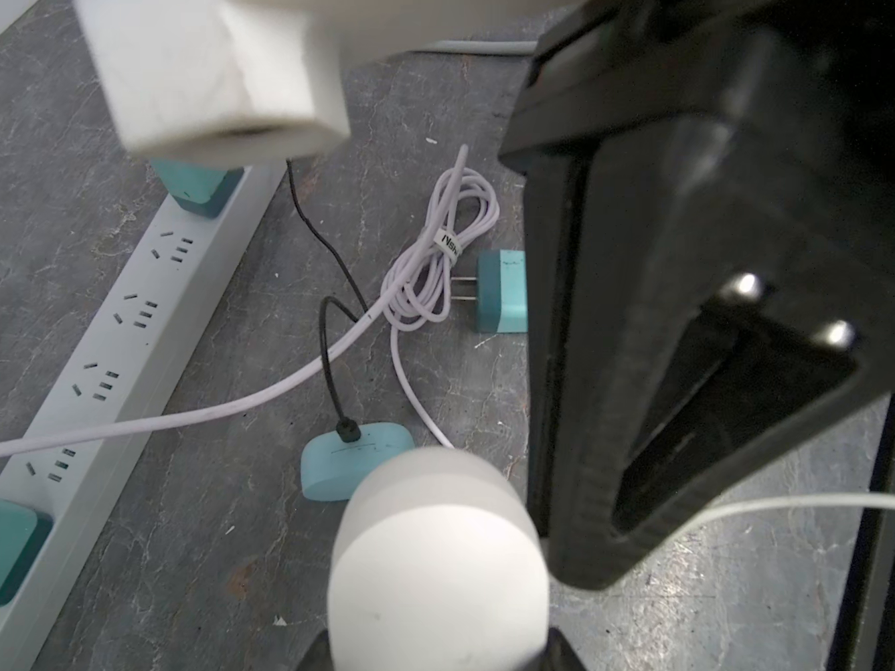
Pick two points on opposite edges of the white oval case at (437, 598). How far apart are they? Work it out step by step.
Actual size ≈ 3.9 cm
Opposite edges: (327, 598), (549, 598)
Apparent size = 549 − 327 = 222 px
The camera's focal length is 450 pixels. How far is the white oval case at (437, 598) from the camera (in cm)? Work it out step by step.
Distance from the camera = focal length × actual size ÷ apparent size = 450 × 3.9 ÷ 222 = 7.9 cm
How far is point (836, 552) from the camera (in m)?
0.229
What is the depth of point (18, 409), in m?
0.269
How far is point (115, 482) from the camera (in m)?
0.243
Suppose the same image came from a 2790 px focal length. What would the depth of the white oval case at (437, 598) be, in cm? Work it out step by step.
Distance from the camera = focal length × actual size ÷ apparent size = 2790 × 3.9 ÷ 222 = 49.0 cm
